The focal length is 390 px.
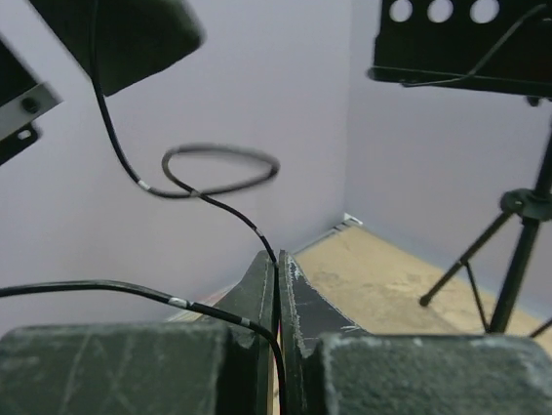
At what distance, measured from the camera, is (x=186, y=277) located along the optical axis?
30.46 inches

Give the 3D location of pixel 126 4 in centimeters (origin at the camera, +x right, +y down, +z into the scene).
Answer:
(-3.5, -4.7, 8.9)

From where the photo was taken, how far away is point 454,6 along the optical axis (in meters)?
0.379

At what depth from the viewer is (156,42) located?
93 millimetres

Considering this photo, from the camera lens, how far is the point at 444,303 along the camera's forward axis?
0.705 meters

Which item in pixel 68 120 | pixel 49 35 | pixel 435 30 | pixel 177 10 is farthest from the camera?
pixel 68 120

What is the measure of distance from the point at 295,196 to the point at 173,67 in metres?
0.401

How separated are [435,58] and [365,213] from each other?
588mm

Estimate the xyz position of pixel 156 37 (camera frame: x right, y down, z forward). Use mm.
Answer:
(-28, -40, 92)

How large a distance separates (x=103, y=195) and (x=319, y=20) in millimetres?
519

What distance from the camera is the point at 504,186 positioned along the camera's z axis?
663 mm

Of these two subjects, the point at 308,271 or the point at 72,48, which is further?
the point at 308,271

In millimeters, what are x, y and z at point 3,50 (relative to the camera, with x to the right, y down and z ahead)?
(-95, -55, 134)

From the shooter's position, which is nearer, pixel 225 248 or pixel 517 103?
pixel 517 103

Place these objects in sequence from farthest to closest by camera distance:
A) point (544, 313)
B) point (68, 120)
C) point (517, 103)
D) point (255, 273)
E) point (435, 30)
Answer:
point (544, 313)
point (517, 103)
point (68, 120)
point (435, 30)
point (255, 273)

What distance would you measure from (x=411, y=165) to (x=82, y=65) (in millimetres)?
768

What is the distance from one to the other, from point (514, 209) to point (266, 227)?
0.524 metres

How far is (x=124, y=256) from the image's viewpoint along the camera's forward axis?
67.2 cm

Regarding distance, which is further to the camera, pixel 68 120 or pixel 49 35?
pixel 68 120

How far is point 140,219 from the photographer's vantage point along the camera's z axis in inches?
26.27

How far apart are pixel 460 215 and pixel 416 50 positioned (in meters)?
0.436

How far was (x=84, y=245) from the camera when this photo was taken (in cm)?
62.1

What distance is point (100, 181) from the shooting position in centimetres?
60.2
